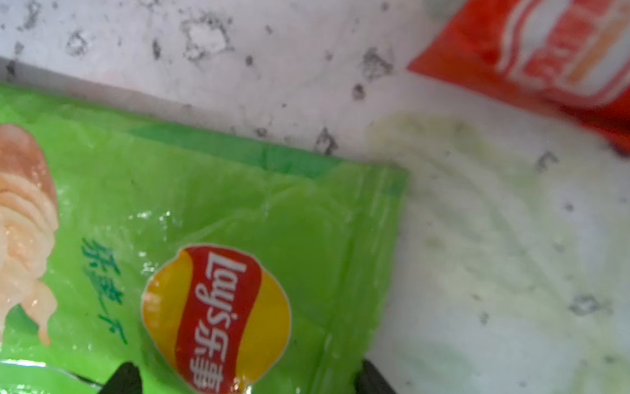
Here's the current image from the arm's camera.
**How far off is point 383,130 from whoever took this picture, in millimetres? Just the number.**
83

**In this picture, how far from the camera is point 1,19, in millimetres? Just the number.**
77

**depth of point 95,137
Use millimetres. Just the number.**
78

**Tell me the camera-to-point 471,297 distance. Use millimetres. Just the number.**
93

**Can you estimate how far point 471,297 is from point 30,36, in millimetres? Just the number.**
122

